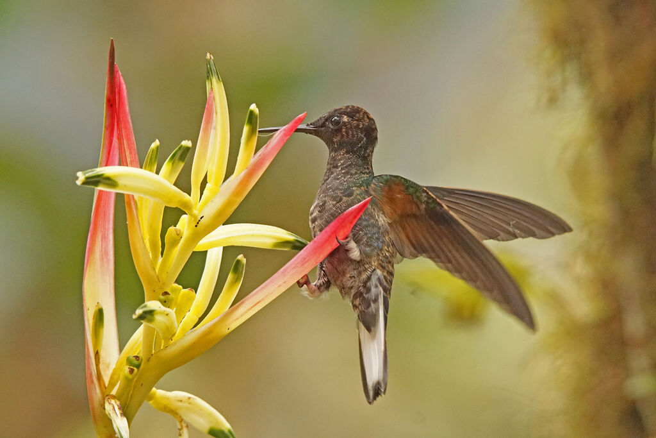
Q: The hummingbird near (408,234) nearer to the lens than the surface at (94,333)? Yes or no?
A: No
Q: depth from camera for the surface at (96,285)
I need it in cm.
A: Depth: 26.9 cm.
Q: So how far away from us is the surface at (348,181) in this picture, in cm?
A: Roughly 35.9 cm.
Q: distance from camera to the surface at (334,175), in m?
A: Roughly 0.363 m.
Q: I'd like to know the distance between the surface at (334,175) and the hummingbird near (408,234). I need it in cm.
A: roughly 3.4 cm
